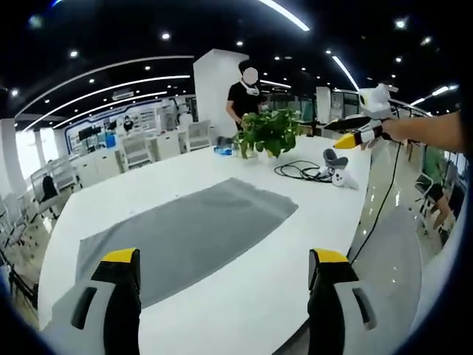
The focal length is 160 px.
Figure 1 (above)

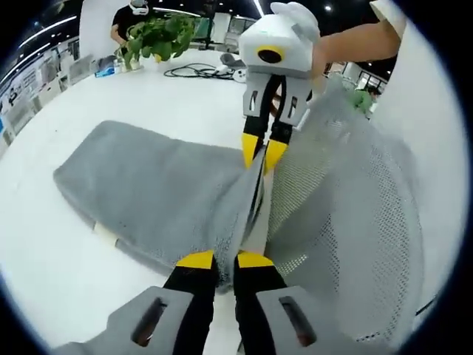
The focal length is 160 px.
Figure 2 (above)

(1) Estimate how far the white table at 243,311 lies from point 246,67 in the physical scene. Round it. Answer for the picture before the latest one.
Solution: My estimate is 79 inches.
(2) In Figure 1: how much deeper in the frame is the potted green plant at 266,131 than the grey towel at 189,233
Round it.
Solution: 13 inches behind.
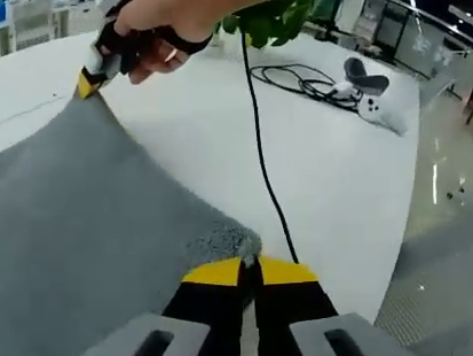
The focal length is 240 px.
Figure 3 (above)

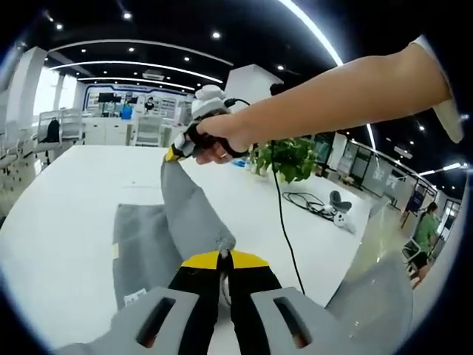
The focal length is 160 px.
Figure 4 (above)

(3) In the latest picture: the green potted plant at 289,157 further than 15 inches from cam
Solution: Yes.
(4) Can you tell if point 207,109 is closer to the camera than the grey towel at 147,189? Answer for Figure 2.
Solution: No.
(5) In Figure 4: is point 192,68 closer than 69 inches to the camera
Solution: No.
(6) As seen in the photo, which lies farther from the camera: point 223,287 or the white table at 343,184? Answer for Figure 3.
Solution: My answer is the white table at 343,184.
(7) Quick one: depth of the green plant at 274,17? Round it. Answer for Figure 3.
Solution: It's 20 inches away.
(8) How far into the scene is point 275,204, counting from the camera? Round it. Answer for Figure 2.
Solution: It's about 9 inches away.
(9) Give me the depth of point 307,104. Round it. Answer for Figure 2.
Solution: Around 6 inches.
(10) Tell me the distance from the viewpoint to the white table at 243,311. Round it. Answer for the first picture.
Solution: The camera is 8 inches from the white table at 243,311.
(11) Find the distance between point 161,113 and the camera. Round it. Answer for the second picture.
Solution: 12 inches or so.
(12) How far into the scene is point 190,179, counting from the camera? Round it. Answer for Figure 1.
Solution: Roughly 29 inches.
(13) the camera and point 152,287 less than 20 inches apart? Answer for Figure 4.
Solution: Yes.
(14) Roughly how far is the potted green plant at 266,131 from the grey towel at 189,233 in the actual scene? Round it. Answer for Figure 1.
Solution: Looks like 24 inches.
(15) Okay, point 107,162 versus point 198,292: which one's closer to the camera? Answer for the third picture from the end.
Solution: The closer one is point 198,292.
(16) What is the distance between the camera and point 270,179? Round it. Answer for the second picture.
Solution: Roughly 10 inches.
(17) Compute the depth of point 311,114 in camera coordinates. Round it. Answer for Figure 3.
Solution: The camera is 19 inches from point 311,114.
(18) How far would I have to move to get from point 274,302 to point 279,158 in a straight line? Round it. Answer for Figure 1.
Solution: I get 33 inches.
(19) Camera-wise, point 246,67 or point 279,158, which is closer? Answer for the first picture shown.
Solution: The closer one is point 279,158.
